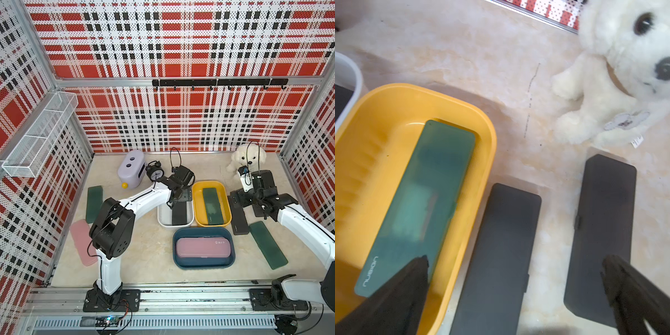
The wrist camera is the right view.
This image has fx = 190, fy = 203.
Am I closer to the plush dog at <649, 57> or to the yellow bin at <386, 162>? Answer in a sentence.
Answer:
For the plush dog at <649, 57> versus the yellow bin at <386, 162>, the item nearer the tool tip is the plush dog.
